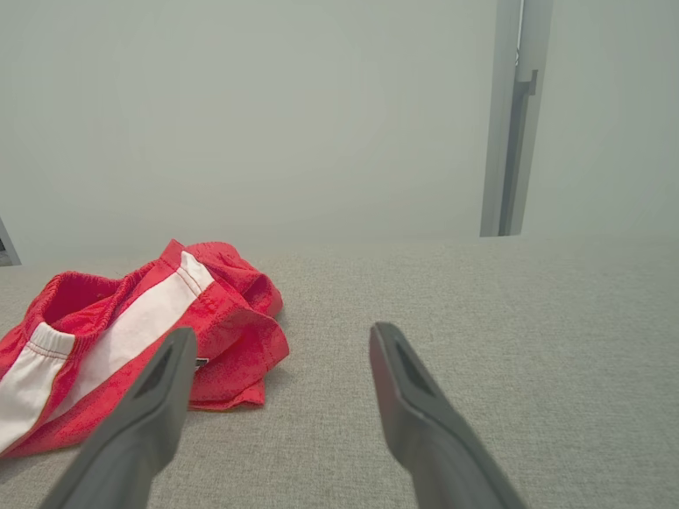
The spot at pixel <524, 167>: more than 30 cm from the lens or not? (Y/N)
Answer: Y
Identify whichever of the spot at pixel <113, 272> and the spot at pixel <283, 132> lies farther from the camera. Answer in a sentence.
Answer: The more distant is the spot at pixel <283, 132>.
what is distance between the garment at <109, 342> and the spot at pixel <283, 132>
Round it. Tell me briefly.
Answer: ~54 cm
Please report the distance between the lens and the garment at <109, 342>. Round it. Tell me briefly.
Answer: Maybe 24 cm.
